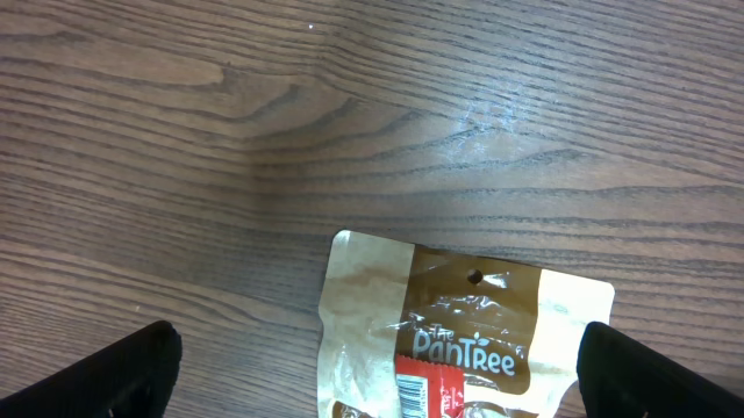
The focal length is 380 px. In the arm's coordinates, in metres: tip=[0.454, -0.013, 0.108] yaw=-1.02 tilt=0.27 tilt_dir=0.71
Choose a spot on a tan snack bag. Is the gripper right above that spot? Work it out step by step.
Tan snack bag: pixel (484, 315)
Spot straight below the gripper: (380, 235)
Gap right in the picture ≈ 0.055 m
Gap up in the picture ≈ -0.037 m
Picture right, in the arm's axes = (cos(yaw), sin(yaw)) = (cos(-1.02), sin(-1.02)) = (0.523, -0.852)
Picture up, in the arm's axes = (-sin(yaw), cos(yaw)) = (0.852, 0.523)
Move = gap right · picture right + gap up · picture up = 0.055 · (0.523, -0.852) + (-0.037) · (0.852, 0.523) = (-0.003, -0.066) m
Target = tip + move = (0.454, -0.013) + (-0.003, -0.066) = (0.451, -0.079) m
Length of the move = √((-0.003)² + (-0.066)²) = 0.066 m
Lined up (within 0.02 m)? 0.066 ≥ 0.02, so no
